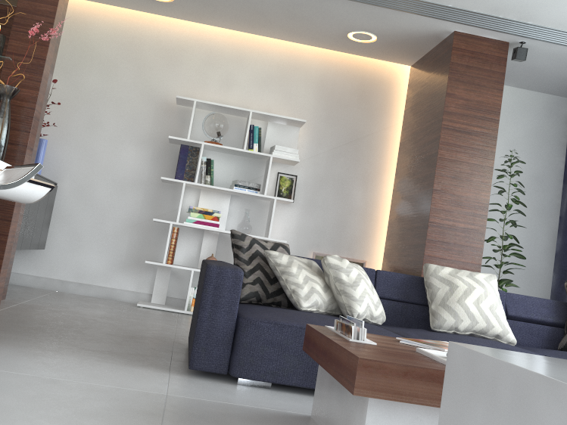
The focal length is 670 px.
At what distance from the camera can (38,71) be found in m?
2.97

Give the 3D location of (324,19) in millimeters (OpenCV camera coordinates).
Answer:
(332, -1573, 5369)

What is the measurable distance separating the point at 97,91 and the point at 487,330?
12.9 feet

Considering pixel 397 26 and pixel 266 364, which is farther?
pixel 397 26

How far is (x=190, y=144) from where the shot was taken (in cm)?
586

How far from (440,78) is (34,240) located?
3488mm

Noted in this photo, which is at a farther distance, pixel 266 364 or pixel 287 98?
pixel 287 98

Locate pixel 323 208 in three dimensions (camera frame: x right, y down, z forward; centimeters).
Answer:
(37, -4, 614)

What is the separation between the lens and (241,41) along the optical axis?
6115 millimetres

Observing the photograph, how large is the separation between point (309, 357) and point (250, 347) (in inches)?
10.4

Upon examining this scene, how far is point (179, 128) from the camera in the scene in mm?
5992

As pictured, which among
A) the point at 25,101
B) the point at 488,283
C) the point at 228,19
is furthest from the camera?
the point at 228,19

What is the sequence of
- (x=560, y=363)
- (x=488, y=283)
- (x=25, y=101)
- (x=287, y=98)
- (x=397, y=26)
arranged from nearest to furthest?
(x=560, y=363) → (x=25, y=101) → (x=488, y=283) → (x=397, y=26) → (x=287, y=98)

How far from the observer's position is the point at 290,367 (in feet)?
9.73

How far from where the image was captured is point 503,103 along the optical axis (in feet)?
20.7

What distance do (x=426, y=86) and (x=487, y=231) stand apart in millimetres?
1529

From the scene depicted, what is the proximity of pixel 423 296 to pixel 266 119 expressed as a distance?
8.52 ft

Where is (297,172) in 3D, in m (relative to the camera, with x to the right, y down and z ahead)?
(0.12, -0.37, 6.12)

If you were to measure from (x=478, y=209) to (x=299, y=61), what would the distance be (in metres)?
2.19

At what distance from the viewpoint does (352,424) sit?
2.03 m

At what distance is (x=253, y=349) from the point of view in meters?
2.95

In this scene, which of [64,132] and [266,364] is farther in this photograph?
[64,132]

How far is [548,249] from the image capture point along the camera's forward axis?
6301 mm
